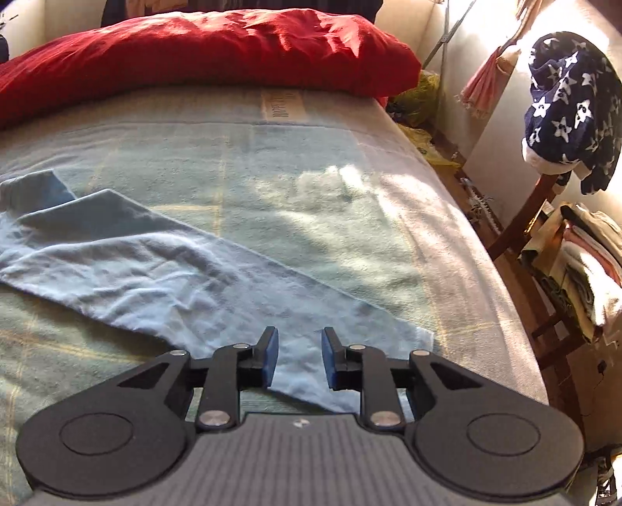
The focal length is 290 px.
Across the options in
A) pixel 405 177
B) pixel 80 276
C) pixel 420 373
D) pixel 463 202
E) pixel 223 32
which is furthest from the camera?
pixel 463 202

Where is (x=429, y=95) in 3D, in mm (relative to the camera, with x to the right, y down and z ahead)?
(866, -1164, 1571)

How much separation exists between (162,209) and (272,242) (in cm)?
11.8

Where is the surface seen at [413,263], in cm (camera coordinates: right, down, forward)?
(11.0, -0.4, 27.2)

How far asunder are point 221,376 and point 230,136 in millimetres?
366

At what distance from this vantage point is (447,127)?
1601 millimetres

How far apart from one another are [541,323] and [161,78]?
150.6 cm

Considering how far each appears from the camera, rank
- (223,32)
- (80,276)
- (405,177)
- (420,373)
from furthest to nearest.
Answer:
1. (223,32)
2. (405,177)
3. (80,276)
4. (420,373)

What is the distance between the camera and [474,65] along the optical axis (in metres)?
1.22

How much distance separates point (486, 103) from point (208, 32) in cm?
150.7

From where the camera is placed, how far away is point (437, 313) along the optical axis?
24.2 centimetres

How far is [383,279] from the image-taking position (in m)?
0.25

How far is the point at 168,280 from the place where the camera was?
209mm

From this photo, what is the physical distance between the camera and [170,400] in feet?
0.21

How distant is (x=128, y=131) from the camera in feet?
1.12

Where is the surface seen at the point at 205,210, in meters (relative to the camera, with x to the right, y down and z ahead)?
(-0.094, -0.056, 0.269)

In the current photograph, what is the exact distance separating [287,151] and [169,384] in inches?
13.50

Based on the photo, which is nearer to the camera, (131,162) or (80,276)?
(80,276)

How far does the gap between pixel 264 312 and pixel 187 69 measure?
1.605 ft

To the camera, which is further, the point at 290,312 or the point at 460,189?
the point at 460,189

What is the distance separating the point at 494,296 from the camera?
0.30 metres

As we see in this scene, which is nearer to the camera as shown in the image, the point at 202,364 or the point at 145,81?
the point at 202,364

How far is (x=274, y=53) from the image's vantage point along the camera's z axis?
17.44 inches
